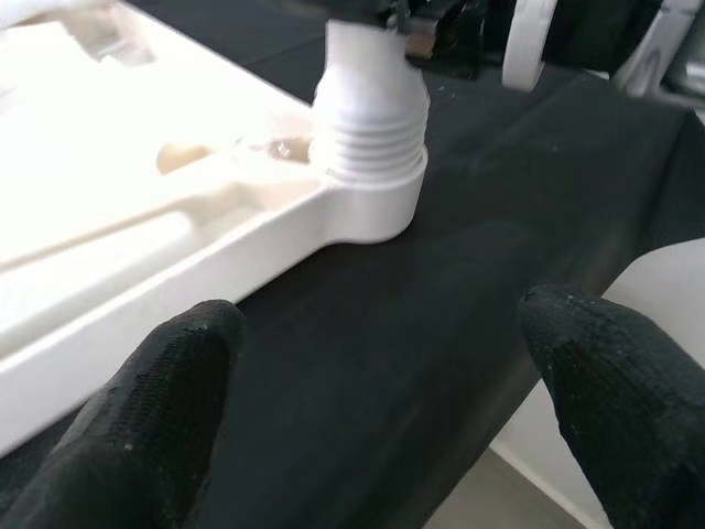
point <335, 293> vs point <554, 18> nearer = point <554, 18>
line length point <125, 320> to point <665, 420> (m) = 0.158
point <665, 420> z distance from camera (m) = 0.062
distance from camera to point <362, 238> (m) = 0.253
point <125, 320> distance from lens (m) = 0.158
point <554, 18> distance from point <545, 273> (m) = 0.154
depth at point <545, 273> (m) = 0.262
